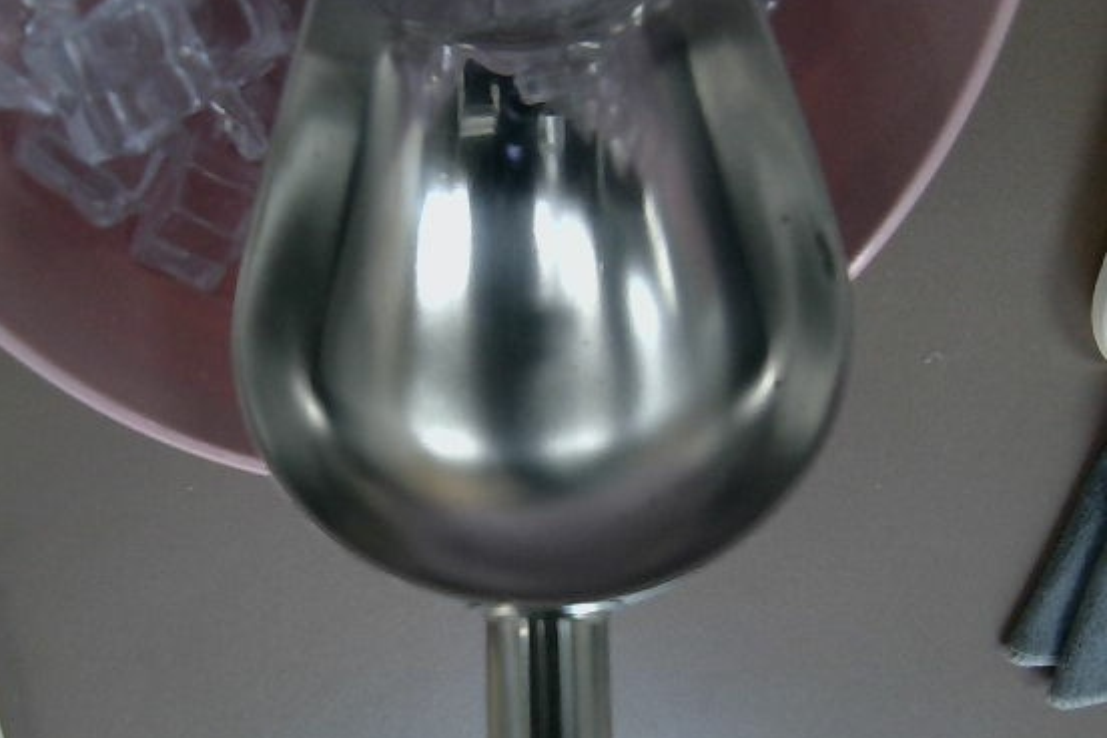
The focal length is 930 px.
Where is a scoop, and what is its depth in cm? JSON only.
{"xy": [542, 311], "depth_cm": 11.1}
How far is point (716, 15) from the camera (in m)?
0.124
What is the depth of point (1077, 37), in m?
0.251
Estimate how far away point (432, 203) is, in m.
0.115
